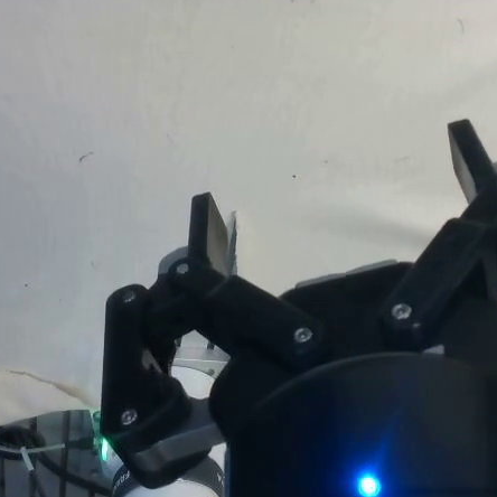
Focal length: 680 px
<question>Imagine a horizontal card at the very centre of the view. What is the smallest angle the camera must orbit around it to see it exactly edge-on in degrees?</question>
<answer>53</answer>
